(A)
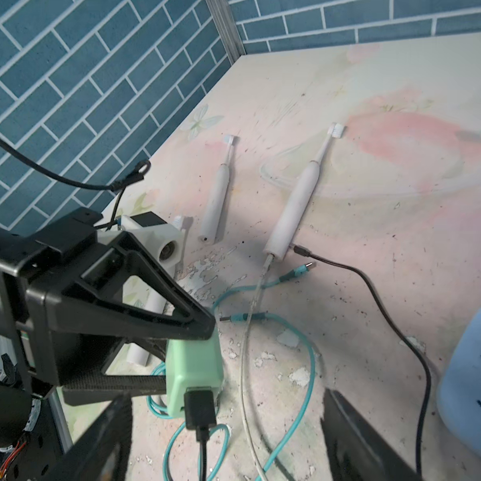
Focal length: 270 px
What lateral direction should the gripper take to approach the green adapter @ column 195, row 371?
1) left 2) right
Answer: 1) left
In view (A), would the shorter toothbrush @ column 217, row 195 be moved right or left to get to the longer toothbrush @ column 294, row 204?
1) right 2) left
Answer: 1) right
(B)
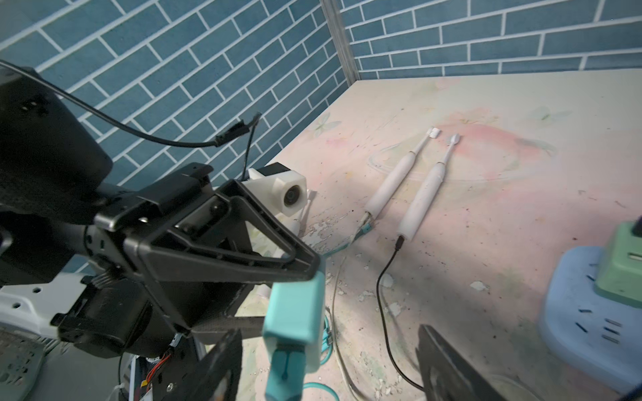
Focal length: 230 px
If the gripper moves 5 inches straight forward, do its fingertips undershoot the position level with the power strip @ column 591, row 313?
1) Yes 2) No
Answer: 2) No
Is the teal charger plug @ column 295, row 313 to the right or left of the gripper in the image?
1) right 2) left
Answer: 2) left
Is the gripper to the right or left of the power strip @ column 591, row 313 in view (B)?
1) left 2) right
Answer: 1) left
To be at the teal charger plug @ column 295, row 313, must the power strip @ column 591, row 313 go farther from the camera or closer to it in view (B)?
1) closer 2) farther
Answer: 1) closer
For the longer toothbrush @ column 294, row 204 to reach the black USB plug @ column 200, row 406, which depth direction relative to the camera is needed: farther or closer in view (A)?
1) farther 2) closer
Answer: 2) closer
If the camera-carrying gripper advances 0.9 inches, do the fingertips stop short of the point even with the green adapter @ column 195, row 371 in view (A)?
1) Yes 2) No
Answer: 1) Yes
